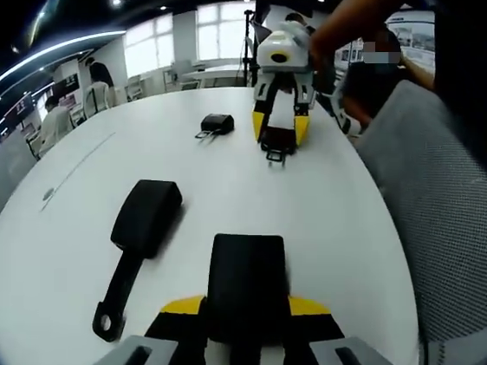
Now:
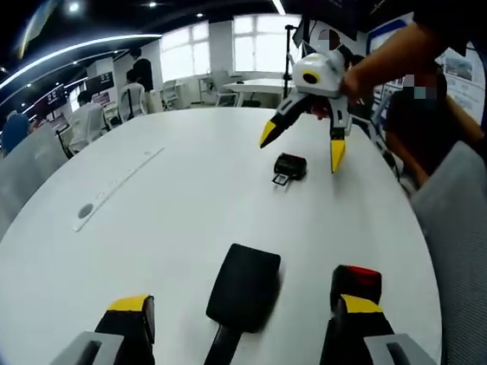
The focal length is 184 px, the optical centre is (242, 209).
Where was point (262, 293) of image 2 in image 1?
[155, 213]
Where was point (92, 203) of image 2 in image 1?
[53, 187]
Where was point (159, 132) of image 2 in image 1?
[114, 120]
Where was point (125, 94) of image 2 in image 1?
[89, 93]
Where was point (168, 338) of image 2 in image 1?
[90, 272]
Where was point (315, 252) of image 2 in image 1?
[227, 185]
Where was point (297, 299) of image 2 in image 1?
[201, 226]
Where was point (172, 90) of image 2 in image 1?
[136, 85]
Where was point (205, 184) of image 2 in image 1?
[142, 149]
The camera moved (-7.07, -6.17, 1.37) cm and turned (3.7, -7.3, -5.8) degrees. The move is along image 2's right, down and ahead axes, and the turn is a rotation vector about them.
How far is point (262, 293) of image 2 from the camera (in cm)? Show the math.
In image 1: (155, 213)
Lens distortion: too large to triangulate
Estimated depth ≈ 13.7 cm
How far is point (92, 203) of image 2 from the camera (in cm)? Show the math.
In image 1: (53, 187)
Lens distortion: too large to triangulate
Estimated depth ≈ 27.6 cm
